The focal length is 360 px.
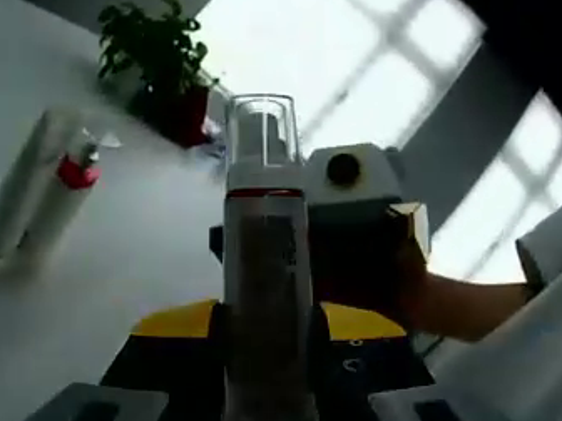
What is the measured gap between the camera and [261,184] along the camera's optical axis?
0.376 ft

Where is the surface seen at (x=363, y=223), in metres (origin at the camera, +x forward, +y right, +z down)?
(0.245, 0.058, 0.010)

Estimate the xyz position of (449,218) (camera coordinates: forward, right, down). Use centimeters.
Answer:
(254.8, 130.4, 10.3)

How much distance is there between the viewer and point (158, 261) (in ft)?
1.663

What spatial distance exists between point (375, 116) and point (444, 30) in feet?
2.917

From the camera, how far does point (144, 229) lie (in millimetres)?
544

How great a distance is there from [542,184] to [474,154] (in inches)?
32.12

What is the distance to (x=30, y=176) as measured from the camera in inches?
8.22

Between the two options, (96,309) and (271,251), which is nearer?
(271,251)

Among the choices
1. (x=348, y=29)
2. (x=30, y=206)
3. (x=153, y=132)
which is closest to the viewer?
(x=30, y=206)

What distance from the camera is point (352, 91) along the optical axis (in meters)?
2.387

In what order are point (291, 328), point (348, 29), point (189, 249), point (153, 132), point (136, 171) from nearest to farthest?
point (291, 328) → point (189, 249) → point (136, 171) → point (153, 132) → point (348, 29)

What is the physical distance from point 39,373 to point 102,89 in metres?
0.901

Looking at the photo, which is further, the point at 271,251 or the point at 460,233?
the point at 460,233

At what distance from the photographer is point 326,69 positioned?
235.7 cm

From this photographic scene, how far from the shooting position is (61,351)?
257 mm

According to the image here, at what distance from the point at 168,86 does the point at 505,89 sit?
101.42 inches

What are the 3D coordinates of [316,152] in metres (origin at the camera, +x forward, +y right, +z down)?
(0.263, 0.027, -0.043)

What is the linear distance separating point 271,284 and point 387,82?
100.76 inches

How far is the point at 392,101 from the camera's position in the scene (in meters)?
2.391

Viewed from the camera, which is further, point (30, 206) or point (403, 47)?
point (403, 47)

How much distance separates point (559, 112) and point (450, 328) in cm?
312.2

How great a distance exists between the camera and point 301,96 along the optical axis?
240.7cm
